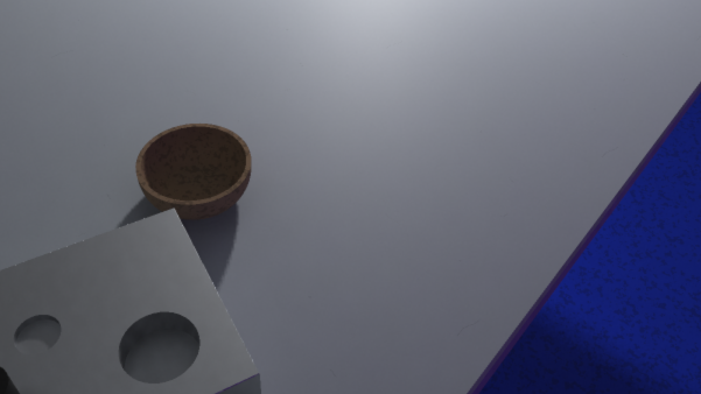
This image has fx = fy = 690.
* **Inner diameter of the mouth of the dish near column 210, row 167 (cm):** 7 centimeters
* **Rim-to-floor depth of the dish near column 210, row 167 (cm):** 3 centimeters
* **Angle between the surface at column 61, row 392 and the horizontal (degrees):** 0°
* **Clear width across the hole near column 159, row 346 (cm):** 4 centimeters
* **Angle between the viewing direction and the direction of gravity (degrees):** 42°
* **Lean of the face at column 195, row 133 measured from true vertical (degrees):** 5°
